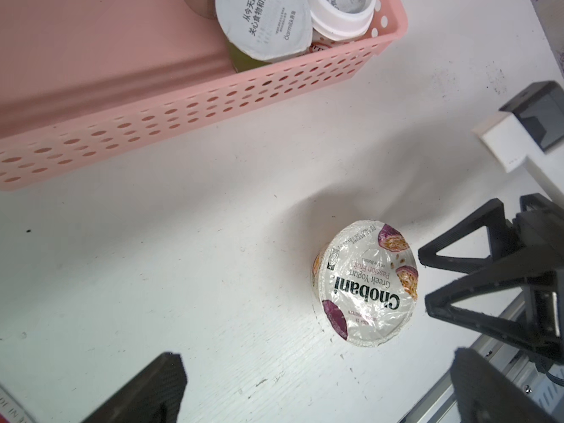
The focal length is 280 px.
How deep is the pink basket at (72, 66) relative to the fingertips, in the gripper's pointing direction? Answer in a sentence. Measured along the approach axis, the fingertips are short of the pink basket by 18.1 cm.
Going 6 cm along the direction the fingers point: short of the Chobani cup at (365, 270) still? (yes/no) yes
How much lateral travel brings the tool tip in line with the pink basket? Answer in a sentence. Compared with the fingertips, the pink basket sits off to the side by 19.3 cm left.
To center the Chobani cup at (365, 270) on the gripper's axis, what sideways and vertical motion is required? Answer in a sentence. The alignment correction needed for the Chobani cup at (365, 270) in the tool frame is 3.5 cm right and 5.6 cm down.
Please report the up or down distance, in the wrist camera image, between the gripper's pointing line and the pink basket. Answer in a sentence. The gripper's vertical error to the pink basket, expressed in its own frame, is 7.7 cm up.
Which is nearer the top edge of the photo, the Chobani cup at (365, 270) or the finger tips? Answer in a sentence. The Chobani cup at (365, 270) is closer to the top edge than the finger tips.
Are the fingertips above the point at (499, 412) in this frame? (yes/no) Yes.
